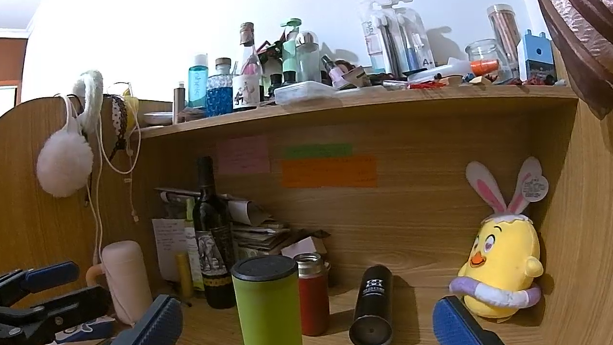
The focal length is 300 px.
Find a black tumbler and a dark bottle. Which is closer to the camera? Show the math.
Black tumbler: at (369, 332), depth ≈ 39.9 cm
Dark bottle: at (211, 210), depth ≈ 53.6 cm
Compare the depths: 39.9 < 53.6
Closer: black tumbler
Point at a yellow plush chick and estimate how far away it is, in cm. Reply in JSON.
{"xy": [503, 260], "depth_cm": 38.3}
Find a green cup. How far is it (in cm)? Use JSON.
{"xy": [264, 282], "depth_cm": 25.8}
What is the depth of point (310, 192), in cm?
65.1
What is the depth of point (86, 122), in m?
0.415
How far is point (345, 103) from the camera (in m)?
0.362
